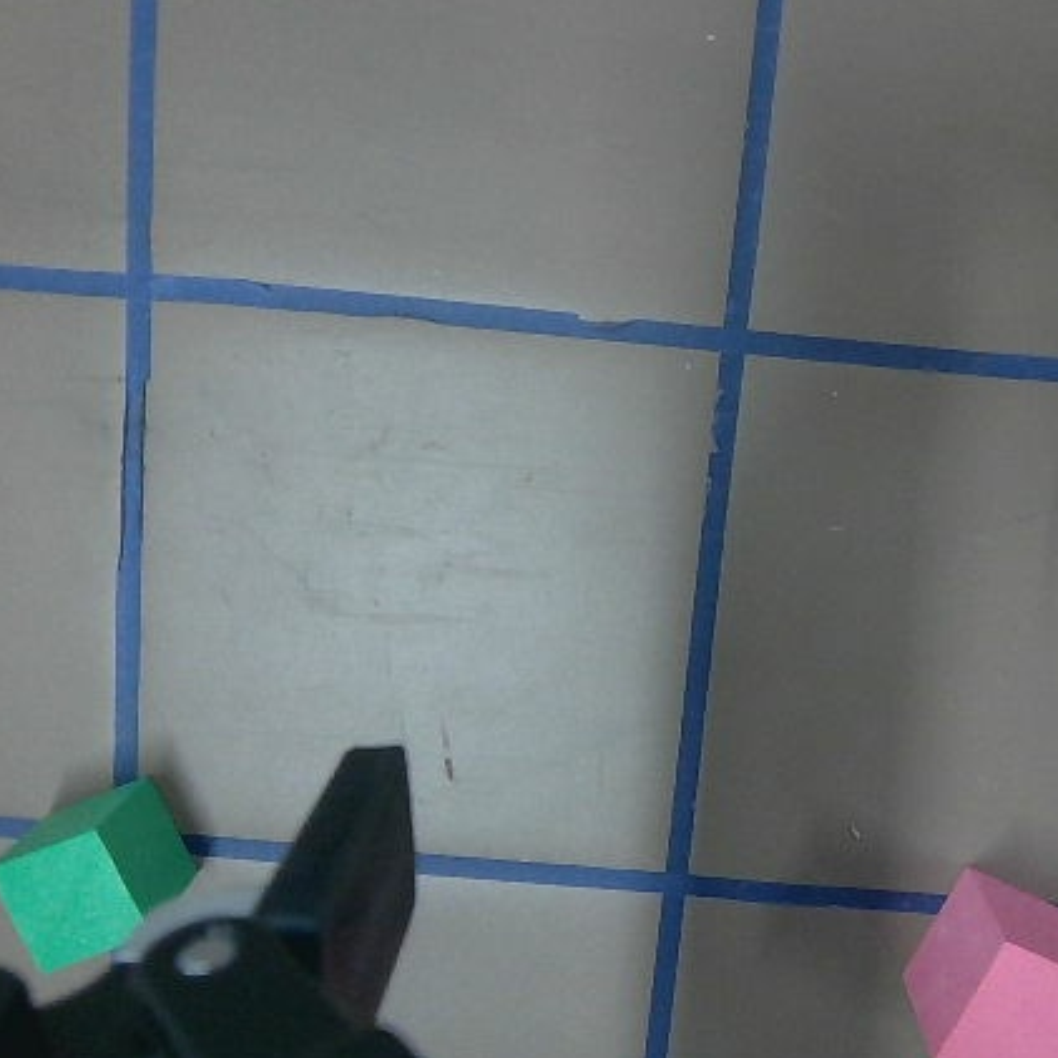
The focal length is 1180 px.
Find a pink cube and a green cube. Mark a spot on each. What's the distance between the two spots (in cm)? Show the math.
Pink cube: at (1021, 998), depth ~ 46.2 cm
Green cube: at (84, 878), depth ~ 45.1 cm
Offset across the image ~ 36.7 cm
Depth offset = 46.2 - 45.1 = 1.1 cm
Distance = sqrt(offset across the image**2 + depth offset**2) = sqrt(36.7**2 + 1.1**2) = 36.7 cm
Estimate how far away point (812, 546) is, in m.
0.485
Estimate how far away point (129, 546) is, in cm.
47.7
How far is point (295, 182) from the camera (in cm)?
45.6
